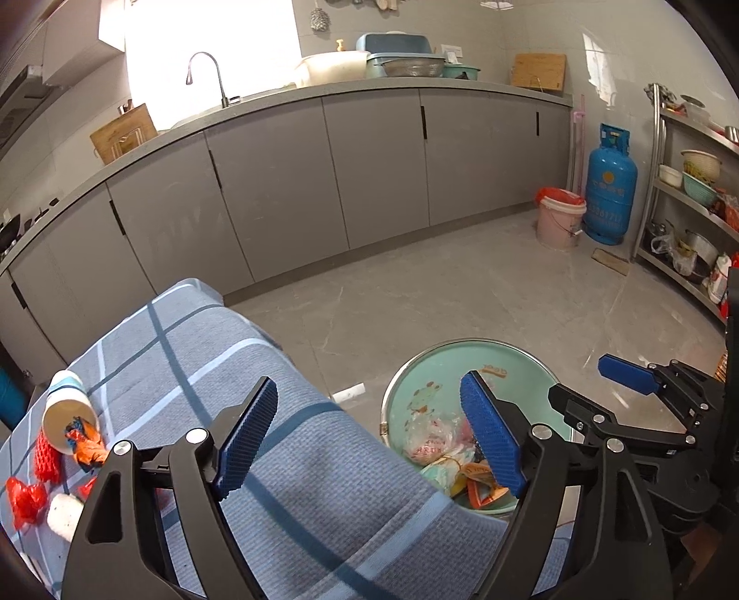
Operator: Camera-to-surface at x=511, y=301 range? Use a full sentence.
Robot: The surface at x=511, y=301 has a depth from the camera of 0.949 meters.
Operator: Camera-to-surface at x=247, y=276 range? Use a full sentence.
Robot: The surface at x=247, y=276 has a depth from the camera of 1.087 meters.
Operator: Camera-to-surface at x=600, y=283 range? Use a full sentence.
Robot: The surface at x=600, y=283 has a depth from the camera of 0.938 meters.
Operator: Camera-to-surface at x=396, y=156 range? Use a full sentence.
Robot: The surface at x=396, y=156 has a depth from the camera of 1.039 meters.
